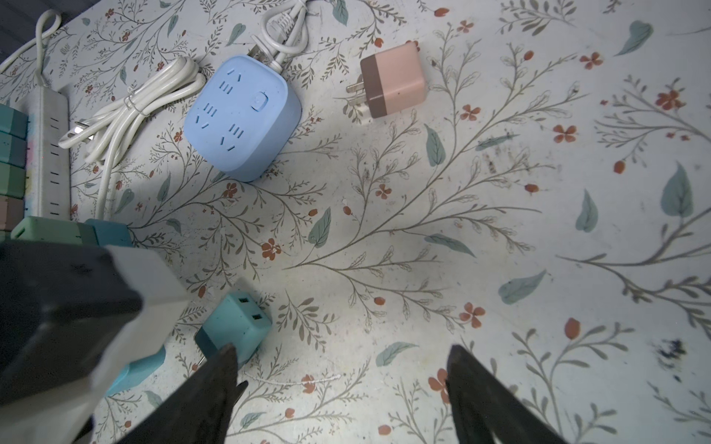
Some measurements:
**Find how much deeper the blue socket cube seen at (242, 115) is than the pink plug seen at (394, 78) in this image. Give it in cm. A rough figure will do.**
3cm

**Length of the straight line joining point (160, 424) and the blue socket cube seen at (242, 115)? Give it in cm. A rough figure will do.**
22cm

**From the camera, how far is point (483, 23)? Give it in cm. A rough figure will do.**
21cm

